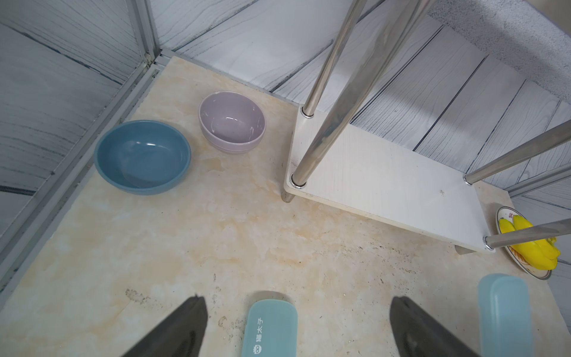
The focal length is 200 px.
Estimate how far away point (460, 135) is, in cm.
56.9
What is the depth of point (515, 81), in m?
0.443
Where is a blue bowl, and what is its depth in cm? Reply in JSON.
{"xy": [141, 158], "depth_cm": 31.9}
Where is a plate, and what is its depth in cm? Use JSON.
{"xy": [506, 212], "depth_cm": 59.9}
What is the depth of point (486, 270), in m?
0.495
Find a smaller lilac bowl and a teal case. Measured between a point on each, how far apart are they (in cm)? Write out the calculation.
Smaller lilac bowl: at (233, 119), depth ≈ 39.0 cm
Teal case: at (270, 336), depth ≈ 27.6 cm
Offset in the image plane ≈ 32.8 cm
Depth offset = 39.0 − 27.6 = 11.4 cm
Total distance = √(offset in the image plane² + depth offset²) = √(32.8² + 11.4²) = 34.7 cm
